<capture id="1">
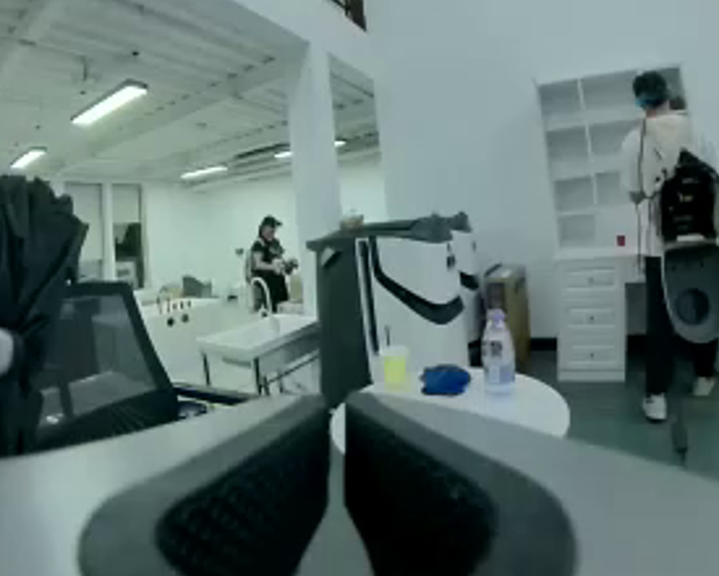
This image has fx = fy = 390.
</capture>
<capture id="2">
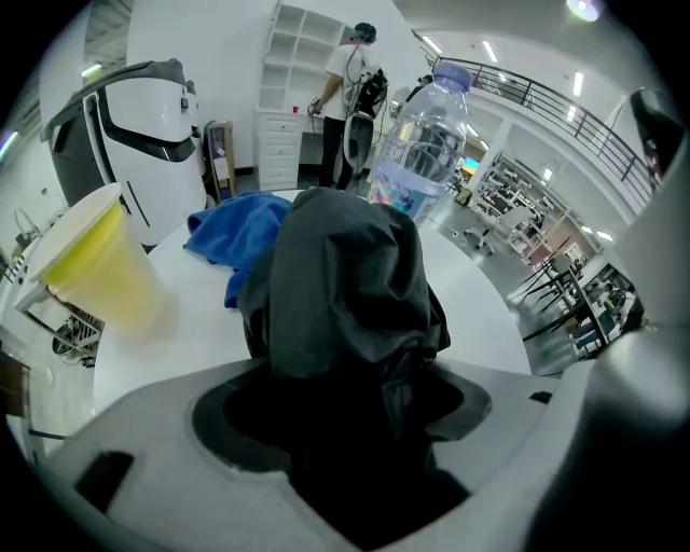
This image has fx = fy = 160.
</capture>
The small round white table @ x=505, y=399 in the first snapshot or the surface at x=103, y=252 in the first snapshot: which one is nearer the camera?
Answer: small round white table @ x=505, y=399 in the first snapshot
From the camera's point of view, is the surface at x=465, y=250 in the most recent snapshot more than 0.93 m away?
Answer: yes
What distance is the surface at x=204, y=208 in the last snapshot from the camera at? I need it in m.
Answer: 0.76
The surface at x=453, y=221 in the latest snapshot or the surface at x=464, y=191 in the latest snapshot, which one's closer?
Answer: surface at x=453, y=221 in the latest snapshot
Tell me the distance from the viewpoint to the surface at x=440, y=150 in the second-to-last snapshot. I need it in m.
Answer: 2.97
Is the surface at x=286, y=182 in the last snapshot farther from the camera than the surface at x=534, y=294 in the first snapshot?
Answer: no
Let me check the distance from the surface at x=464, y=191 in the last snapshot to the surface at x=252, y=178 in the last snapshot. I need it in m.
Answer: 4.53
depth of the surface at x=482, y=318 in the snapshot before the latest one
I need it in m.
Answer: 2.59
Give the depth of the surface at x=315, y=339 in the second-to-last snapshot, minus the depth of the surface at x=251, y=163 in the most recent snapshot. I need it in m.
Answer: 0.87
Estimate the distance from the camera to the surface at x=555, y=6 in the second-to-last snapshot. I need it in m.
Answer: 2.31
